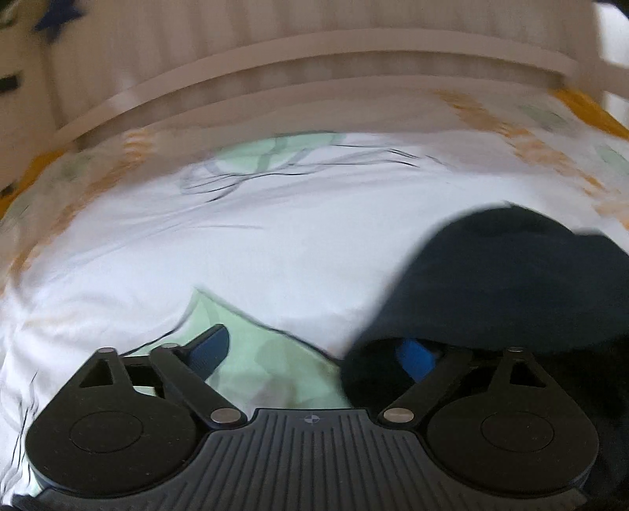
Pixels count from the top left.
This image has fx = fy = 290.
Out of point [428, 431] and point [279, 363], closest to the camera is point [428, 431].
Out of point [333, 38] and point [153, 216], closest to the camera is point [153, 216].
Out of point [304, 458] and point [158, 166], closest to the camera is point [304, 458].
